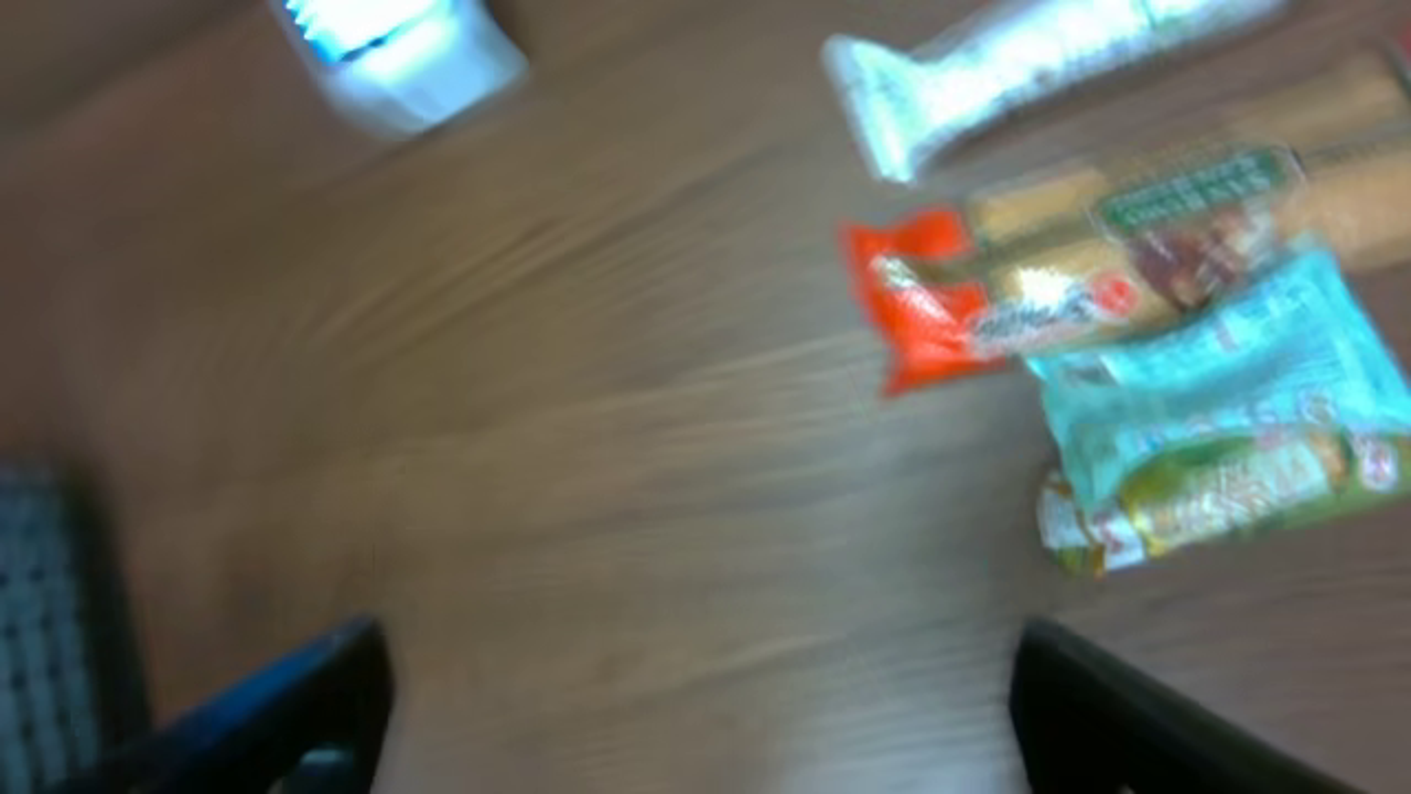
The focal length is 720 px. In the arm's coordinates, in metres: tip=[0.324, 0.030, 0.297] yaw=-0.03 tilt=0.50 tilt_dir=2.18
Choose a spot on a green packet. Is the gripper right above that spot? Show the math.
Green packet: pixel (1231, 420)
Going straight down, the gripper lands at: (880, 442)
Offset right in the image ≈ 0.147 m
Offset up in the image ≈ 0.018 m
Image right, in the arm's axes = (cos(yaw), sin(yaw)) = (cos(-0.03), sin(-0.03)) = (1.000, -0.030)
Image up, in the arm's axes = (-sin(yaw), cos(yaw)) = (0.030, 1.000)
Move = offset right * image right + offset up * image up = 0.147 * (1.000, -0.030) + 0.018 * (0.030, 1.000) = (0.148, 0.014) m
New position = tip + move = (0.324, 0.030) + (0.148, 0.014) = (0.472, 0.044) m
Distance to move = sqrt(0.148^2 + 0.014^2) = 0.149 m
Lined up (within 0.02 m)? 0.149 >= 0.02, so no
